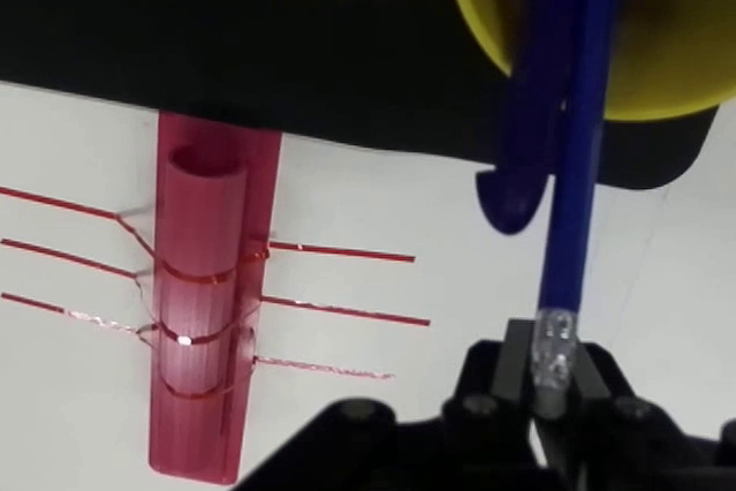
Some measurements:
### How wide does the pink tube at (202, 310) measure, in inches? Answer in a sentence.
To grasp the pink tube at (202, 310), the gripper must open about 1.7 in.

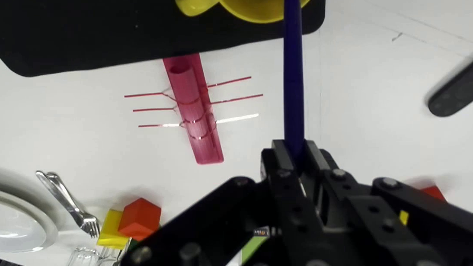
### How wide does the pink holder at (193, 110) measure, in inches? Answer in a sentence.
To grasp the pink holder at (193, 110), the gripper must open about 1.7 in.

